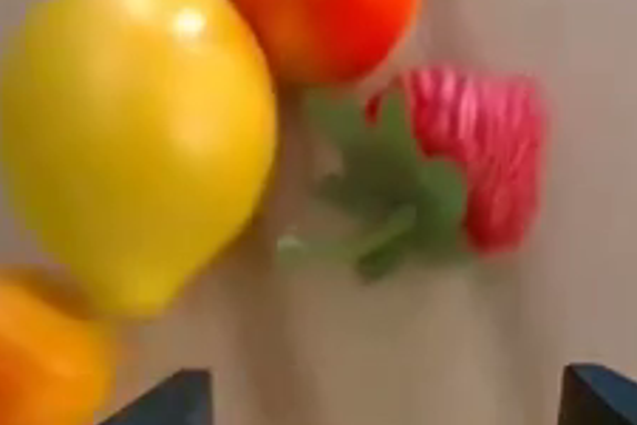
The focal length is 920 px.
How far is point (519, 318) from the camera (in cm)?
16.3
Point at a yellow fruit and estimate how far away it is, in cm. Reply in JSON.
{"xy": [137, 114], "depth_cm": 13.1}
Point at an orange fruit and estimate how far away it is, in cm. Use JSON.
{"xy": [18, 355], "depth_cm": 13.9}
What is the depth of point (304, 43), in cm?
14.7
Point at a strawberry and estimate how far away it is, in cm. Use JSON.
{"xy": [440, 179], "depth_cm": 14.6}
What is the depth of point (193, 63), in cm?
13.4
